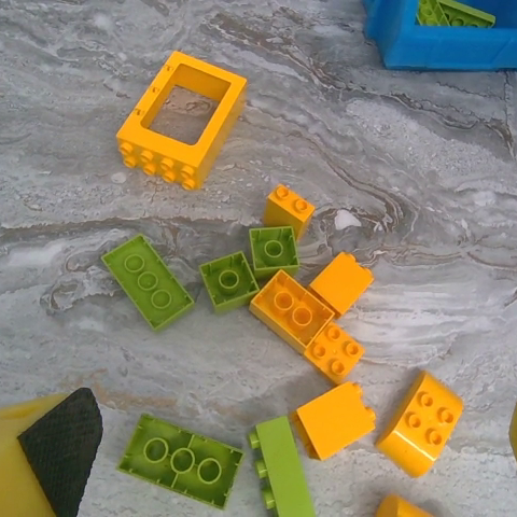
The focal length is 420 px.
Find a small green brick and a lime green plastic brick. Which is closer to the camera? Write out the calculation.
Small green brick: at (231, 284), depth ≈ 29.2 cm
Lime green plastic brick: at (183, 462), depth ≈ 24.1 cm
Compare the depths: 24.1 < 29.2
Closer: lime green plastic brick
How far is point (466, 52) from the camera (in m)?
0.39
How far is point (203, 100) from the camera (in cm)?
36.6
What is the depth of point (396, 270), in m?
0.33
